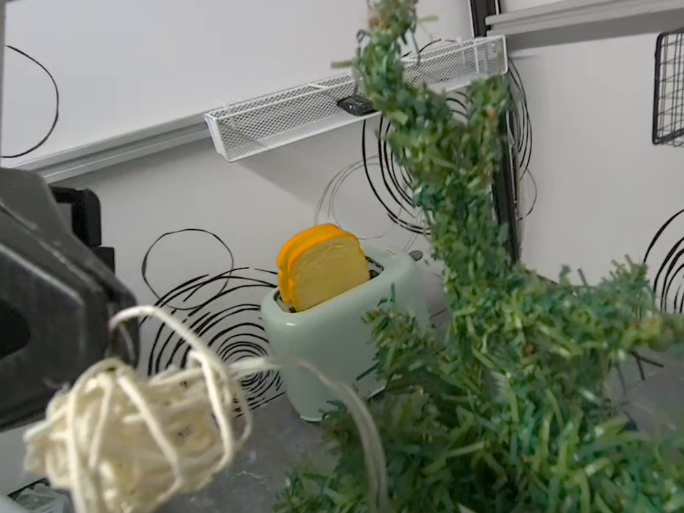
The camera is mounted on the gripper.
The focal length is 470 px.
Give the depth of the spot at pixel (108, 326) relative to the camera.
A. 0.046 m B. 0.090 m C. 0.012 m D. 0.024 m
B.
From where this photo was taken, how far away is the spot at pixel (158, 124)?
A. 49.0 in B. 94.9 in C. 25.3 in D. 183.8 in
C.
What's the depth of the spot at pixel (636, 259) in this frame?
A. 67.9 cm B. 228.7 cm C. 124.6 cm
A.
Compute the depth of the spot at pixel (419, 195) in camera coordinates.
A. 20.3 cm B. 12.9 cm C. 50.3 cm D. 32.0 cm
B.
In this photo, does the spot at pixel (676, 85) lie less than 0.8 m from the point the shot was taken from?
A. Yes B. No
A.
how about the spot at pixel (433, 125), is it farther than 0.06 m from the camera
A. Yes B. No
A.
